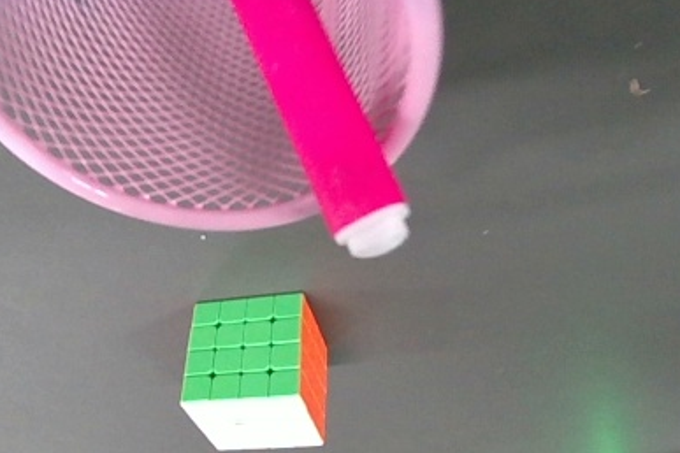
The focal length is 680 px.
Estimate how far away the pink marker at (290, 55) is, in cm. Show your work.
True span ≈ 1.4 cm
Edge pixels: (260, 69), (329, 38)
Span in the image = √((329 − 260)² + (69 − 38)²) = 76 px
Distance = focal length × true span ÷ span in the image = 680 × 1.4 ÷ 76 = 12.5 cm
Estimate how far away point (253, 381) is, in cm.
32.7
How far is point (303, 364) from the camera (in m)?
0.333
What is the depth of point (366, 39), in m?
0.151
